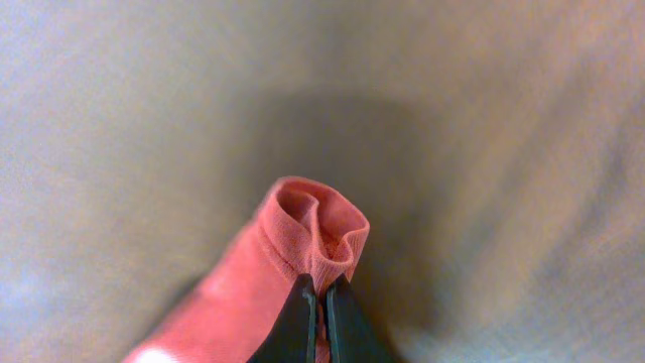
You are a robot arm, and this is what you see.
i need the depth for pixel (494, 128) 4in
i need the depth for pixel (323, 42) 5in
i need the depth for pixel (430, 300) 4in
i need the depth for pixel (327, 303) 3in
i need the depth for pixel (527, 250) 4in
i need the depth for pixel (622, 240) 4in
